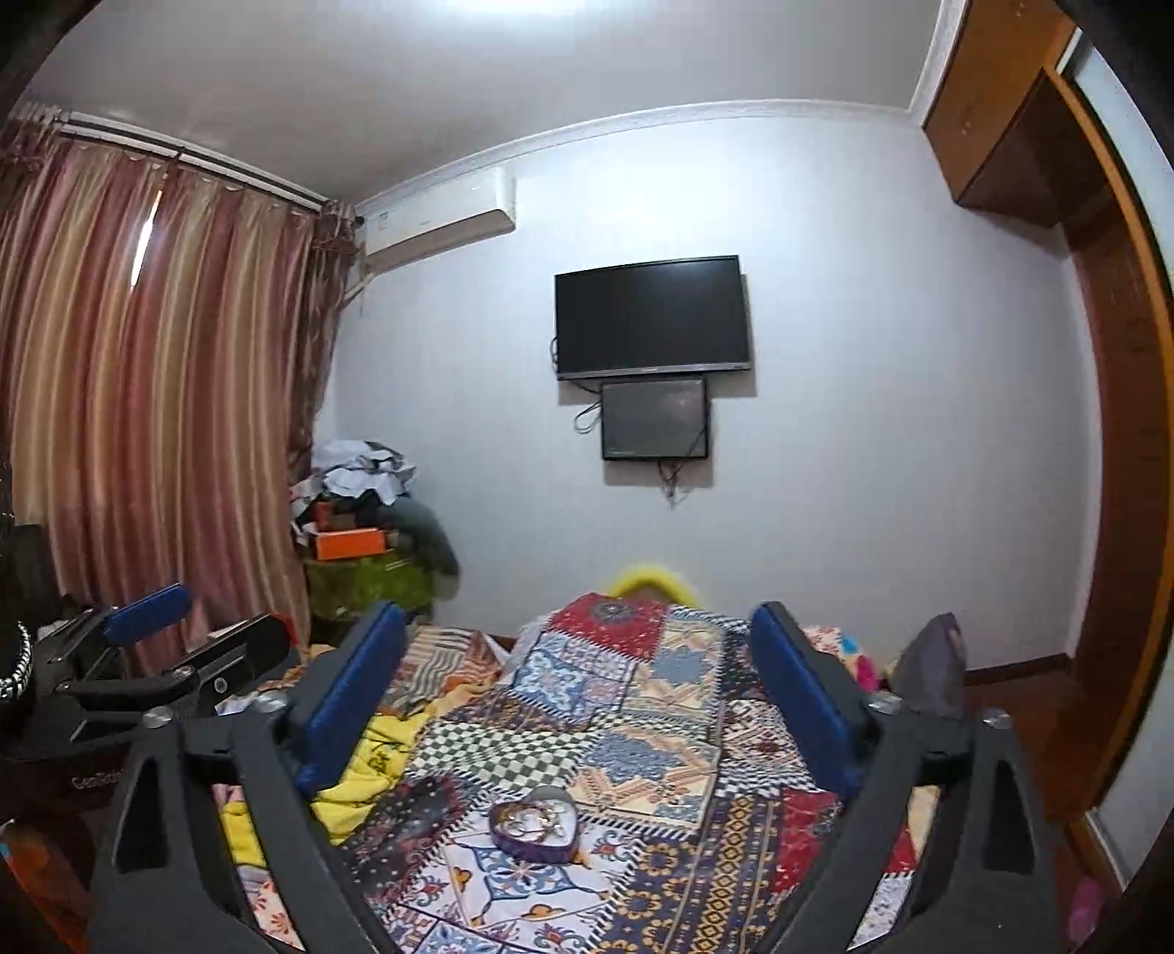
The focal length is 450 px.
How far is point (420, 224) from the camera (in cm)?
181.2
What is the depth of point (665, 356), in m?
1.551
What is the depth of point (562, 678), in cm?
82.6
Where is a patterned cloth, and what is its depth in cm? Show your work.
Pixel: (625, 627)
Edge pixels: (564, 608), (659, 634)
Span in the image = √((659 - 564)² + (634 - 608)²) = 98 px
Real span ≈ 22.5 cm
Depth = focal length · real span / span in the image = 450 · 22.5 / 98 = 103.3 cm
